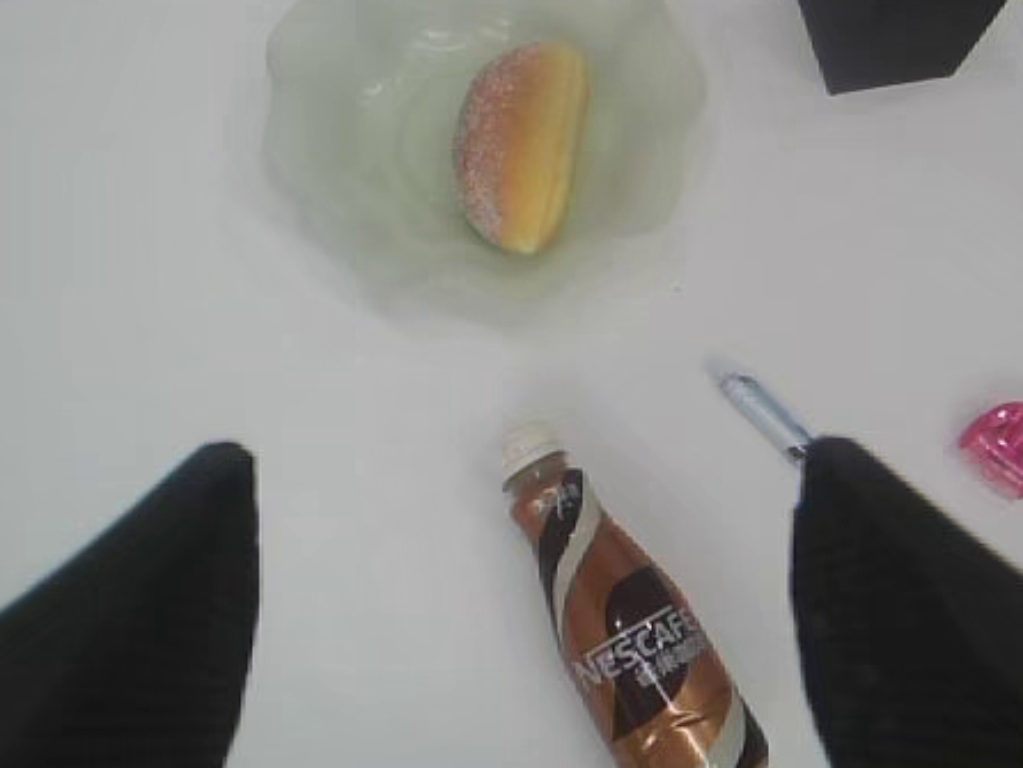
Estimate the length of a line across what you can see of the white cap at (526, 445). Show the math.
Real size ~ 2.6 cm
Edges: (504, 459), (553, 429)
Size in pixels = sqrt((553 - 504)**2 + (459 - 429)**2) = 57 px
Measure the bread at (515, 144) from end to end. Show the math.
Real size ~ 10.6 cm
Edges: (496, 244), (536, 44)
Size in pixels = sqrt((536 - 496)**2 + (244 - 44)**2) = 204 px
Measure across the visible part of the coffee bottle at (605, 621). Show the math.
Real size ~ 5.3 cm
Edges: (561, 646), (673, 583)
Size in pixels = sqrt((673 - 561)**2 + (646 - 583)**2) = 129 px
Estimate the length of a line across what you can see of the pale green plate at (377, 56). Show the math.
Real size ~ 21.0 cm
Edges: (271, 113), (698, 113)
Size in pixels = 698 - 271 = 427 px
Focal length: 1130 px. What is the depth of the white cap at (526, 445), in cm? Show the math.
Depth = focal length * real size / size in pixels = 1130 * 2.6 / 57 = 51.5 cm
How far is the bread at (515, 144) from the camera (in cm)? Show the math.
Depth = focal length * real size / size in pixels = 1130 * 10.6 / 204 = 58.7 cm
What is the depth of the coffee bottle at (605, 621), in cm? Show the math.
Depth = focal length * real size / size in pixels = 1130 * 5.3 / 129 = 46.4 cm
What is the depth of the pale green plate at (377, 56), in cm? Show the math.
Depth = focal length * real size / size in pixels = 1130 * 21.0 / 427 = 55.6 cm
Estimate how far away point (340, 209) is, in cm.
56.2
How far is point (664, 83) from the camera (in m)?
0.57
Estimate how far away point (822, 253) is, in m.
0.58
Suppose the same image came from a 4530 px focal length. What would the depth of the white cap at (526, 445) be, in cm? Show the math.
Depth = focal length * real size / size in pixels = 4530 * 2.6 / 57 = 206.6 cm
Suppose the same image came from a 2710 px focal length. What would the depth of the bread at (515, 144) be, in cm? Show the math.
Depth = focal length * real size / size in pixels = 2710 * 10.6 / 204 = 140.8 cm
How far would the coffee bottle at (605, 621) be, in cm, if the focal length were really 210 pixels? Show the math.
Depth = focal length * real size / size in pixels = 210 * 5.3 / 129 = 8.6 cm
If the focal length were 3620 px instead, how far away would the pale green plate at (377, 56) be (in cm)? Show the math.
Depth = focal length * real size / size in pixels = 3620 * 21.0 / 427 = 178.0 cm
